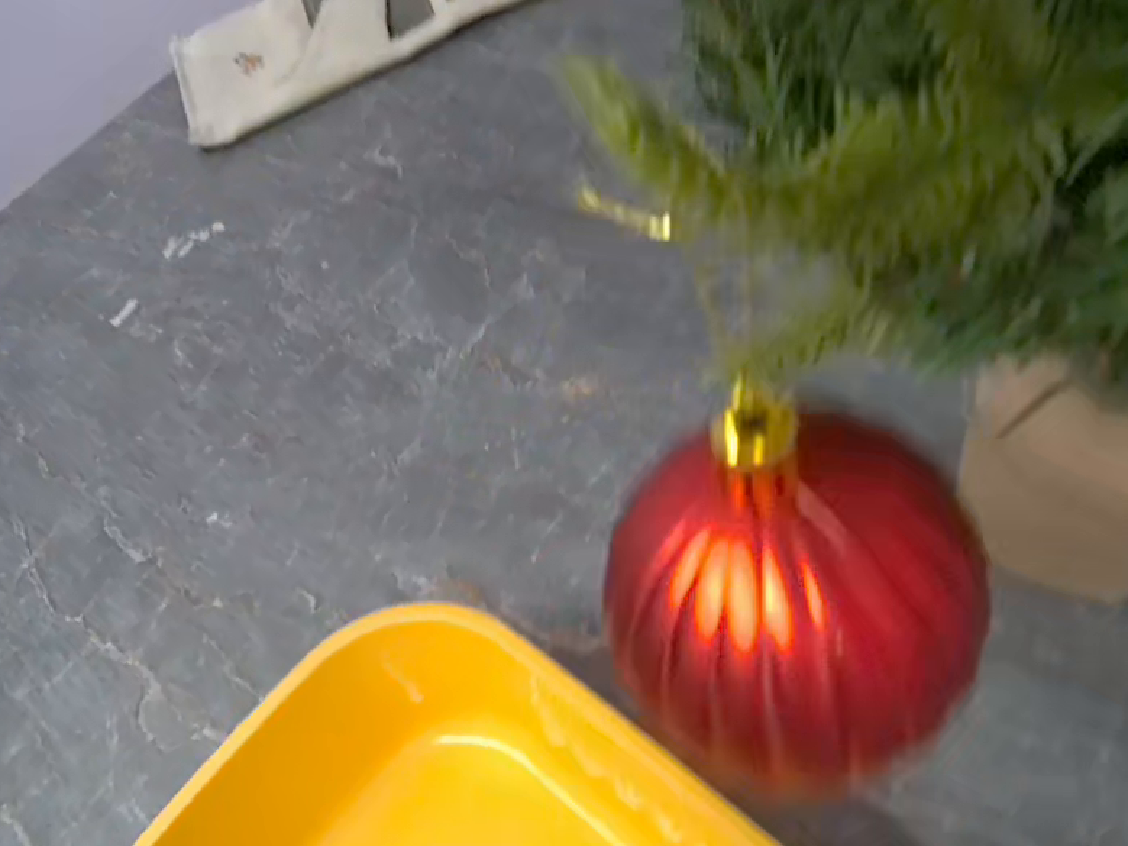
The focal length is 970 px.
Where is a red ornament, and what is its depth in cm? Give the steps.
Location: (797, 555)
Edge pixels: (641, 483), (948, 713)
Span in pixels = sqrt((948 - 641)^2 + (713 - 483)^2) = 384 px
True span ≈ 7.1 cm
Depth = focal length * true span / span in pixels = 970 * 7.1 / 384 = 17.9 cm
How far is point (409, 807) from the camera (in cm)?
34.7
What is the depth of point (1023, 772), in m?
0.30
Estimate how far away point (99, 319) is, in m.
0.54
